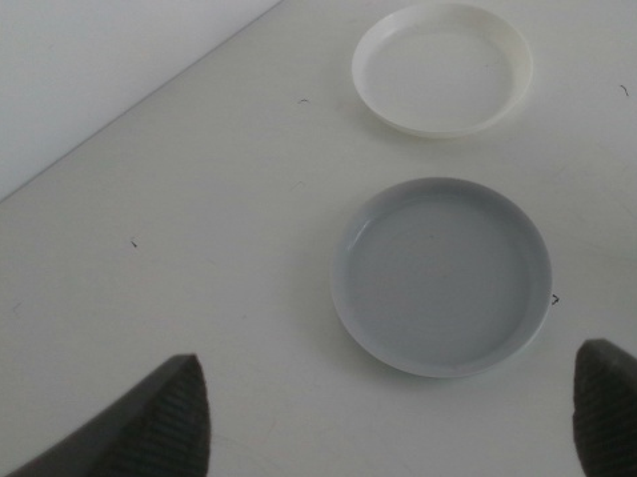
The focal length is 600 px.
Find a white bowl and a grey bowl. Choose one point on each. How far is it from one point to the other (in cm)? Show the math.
White bowl: at (445, 69), depth ≈ 67.8 cm
Grey bowl: at (441, 277), depth ≈ 52.4 cm
Gap across the image ≈ 22.5 cm
Depth gap = 67.8 - 52.4 = 15.4 cm
Distance = sqrt(gap across the image^2 + depth gap^2) = sqrt(22.5^2 + 15.4^2) = 27.3 cm
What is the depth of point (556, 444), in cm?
44.6
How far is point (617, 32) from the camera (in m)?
0.673
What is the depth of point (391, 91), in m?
0.670
